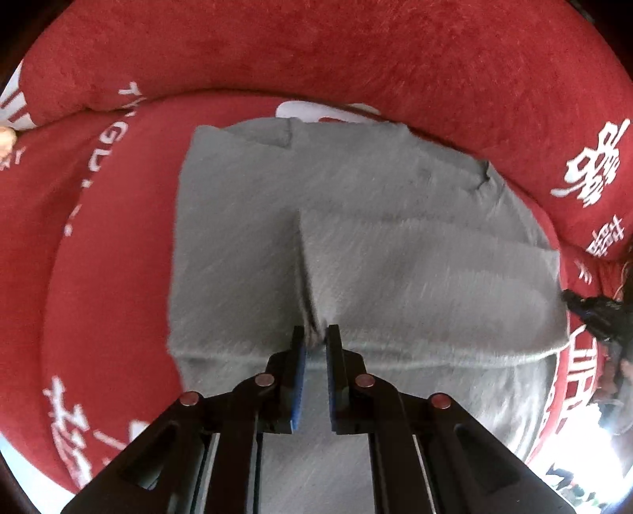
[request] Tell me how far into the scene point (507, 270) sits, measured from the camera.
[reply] I'd say 19.9 centimetres.
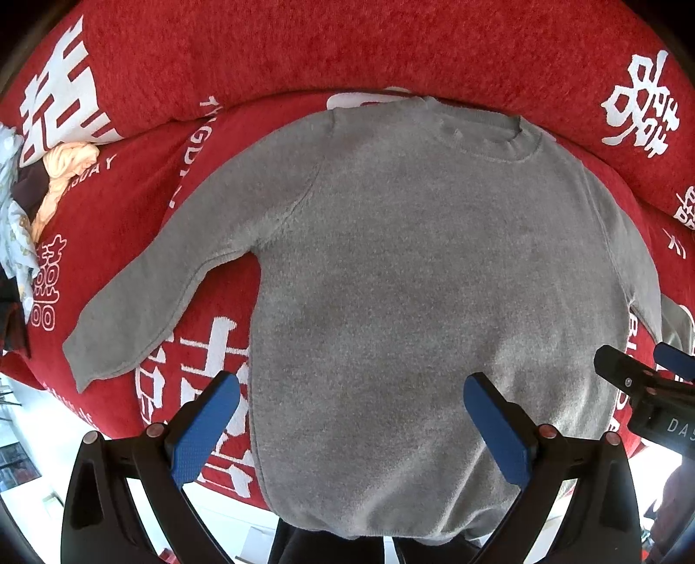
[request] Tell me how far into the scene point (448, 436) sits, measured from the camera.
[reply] I'd say 18.3 centimetres.
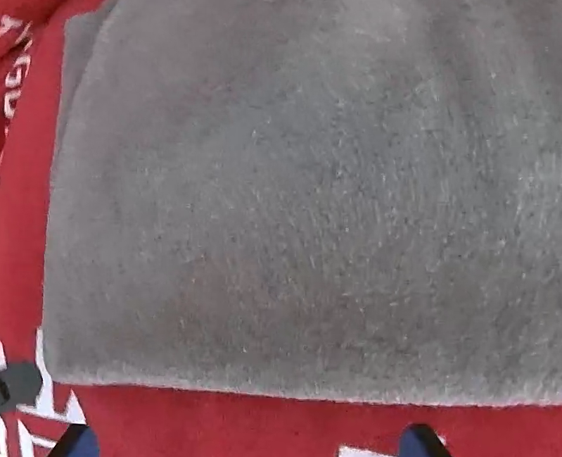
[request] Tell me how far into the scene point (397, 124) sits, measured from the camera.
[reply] I'd say 15.8 centimetres.
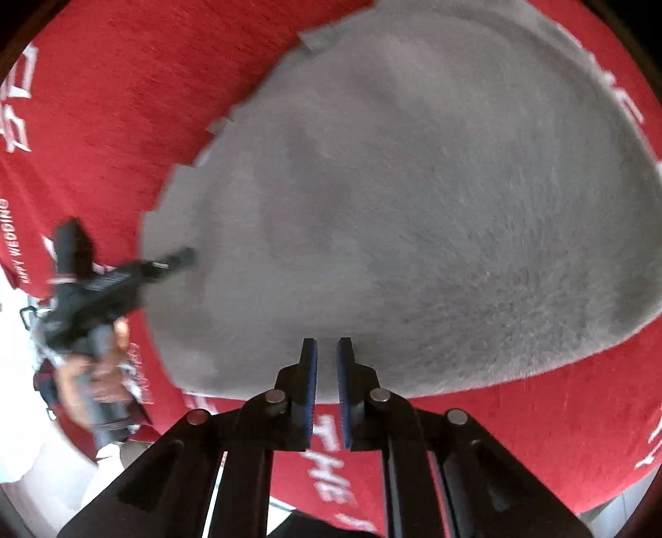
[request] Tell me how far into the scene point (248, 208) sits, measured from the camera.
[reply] I'd say 19.7 centimetres.
